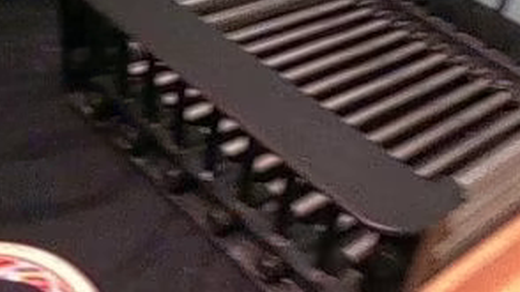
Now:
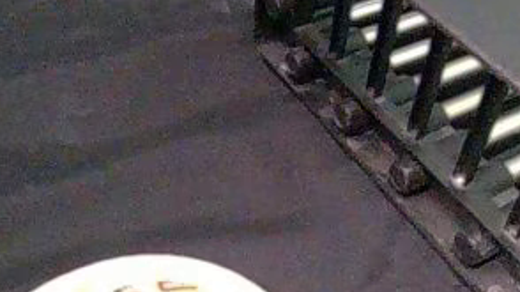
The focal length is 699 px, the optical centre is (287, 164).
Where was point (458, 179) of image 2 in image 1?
[206, 174]
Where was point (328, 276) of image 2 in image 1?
[115, 250]
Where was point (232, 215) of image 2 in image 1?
[43, 214]
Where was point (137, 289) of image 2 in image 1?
out of view
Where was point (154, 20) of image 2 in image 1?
out of view
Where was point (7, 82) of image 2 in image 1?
out of view
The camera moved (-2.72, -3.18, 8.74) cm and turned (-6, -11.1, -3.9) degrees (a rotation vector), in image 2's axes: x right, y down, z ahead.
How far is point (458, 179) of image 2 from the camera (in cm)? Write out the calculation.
Same point in image 1: (206, 174)
Lens distortion: small
With the camera's turn undone = (206, 174) rotated by (6, 11.1, 3.9) degrees = (344, 100)
Shift in x = 344 − 458 = -114 px
Pixels from centre = 344 − 287 = 57 px
Depth = (focal length × move right − pixels from centre × move ahead) ÷ shift = (699 × (-2.72) − 57 × 8.74) ÷ (-114) = (-1901.28 − 498.18) ÷ (-114) = -2399.46 ÷ (-114) = 21.0 cm
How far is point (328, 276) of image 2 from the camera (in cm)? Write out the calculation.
Same point in image 1: (115, 250)
Lens distortion: small
With the camera's turn undone = (115, 250) rotated by (6, 11.1, 3.9) degrees = (252, 168)
Shift in y = 168 − 276 = -108 px
Pixels from centre = 168 − 164 = 4 px
Depth = (focal length × move down − pixels from centre × move ahead) ÷ shift = (699 × (-3.18) − 4 × 8.74) ÷ (-108) = (-2222.82 − 34.96) ÷ (-108) = -2257.78 ÷ (-108) = 20.9 cm
